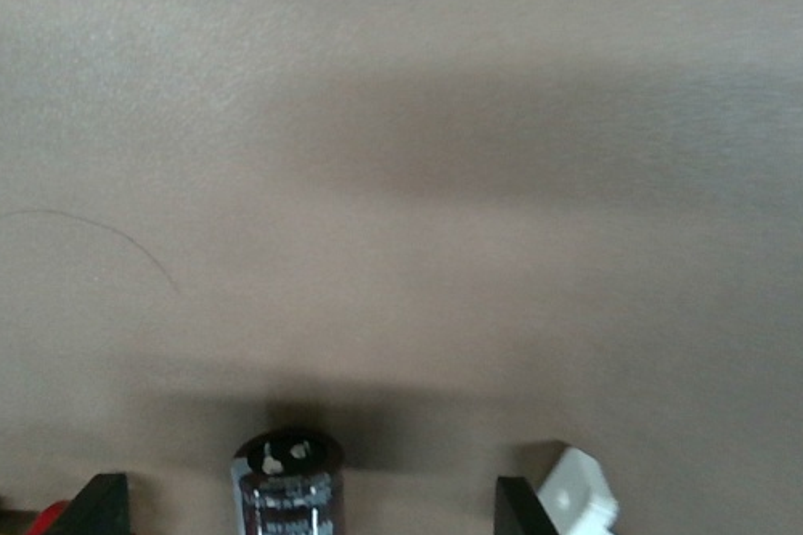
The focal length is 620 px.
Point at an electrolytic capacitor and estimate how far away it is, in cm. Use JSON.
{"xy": [286, 473], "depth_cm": 16.0}
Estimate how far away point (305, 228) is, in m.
0.164
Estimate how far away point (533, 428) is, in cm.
17.5
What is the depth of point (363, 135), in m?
0.156
